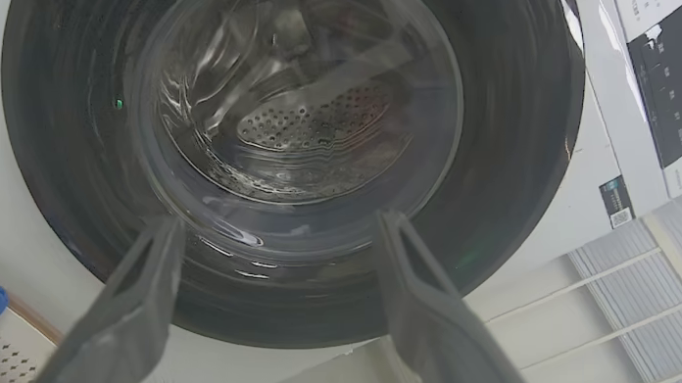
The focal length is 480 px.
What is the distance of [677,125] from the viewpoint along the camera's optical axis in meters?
0.51

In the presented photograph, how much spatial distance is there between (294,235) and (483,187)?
20.7cm

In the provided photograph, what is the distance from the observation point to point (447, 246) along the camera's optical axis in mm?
499

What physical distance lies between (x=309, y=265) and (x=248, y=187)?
110 millimetres

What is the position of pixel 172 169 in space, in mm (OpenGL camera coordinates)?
(-178, 23, -495)

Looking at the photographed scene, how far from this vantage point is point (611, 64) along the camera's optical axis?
1.499 ft

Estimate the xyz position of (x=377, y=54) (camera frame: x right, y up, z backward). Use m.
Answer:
(0.033, 0.127, -0.451)

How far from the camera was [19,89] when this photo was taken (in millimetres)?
374

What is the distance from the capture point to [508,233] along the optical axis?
18.93 inches

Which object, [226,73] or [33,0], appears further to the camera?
[226,73]

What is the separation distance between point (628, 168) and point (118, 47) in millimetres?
512

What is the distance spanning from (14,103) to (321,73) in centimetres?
27.2

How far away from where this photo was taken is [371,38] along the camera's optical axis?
44.1 cm

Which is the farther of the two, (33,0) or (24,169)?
(24,169)

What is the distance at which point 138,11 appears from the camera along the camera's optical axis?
1.247ft

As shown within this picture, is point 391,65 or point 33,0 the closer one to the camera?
point 33,0

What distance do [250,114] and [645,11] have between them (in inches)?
14.61

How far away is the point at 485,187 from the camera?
0.47m

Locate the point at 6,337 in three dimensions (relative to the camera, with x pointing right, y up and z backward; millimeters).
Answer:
(-353, -155, -474)

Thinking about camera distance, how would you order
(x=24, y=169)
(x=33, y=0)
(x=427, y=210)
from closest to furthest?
(x=33, y=0)
(x=24, y=169)
(x=427, y=210)

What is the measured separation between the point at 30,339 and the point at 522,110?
1.768 feet

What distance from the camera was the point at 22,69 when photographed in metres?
0.37

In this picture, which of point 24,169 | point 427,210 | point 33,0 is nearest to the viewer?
point 33,0
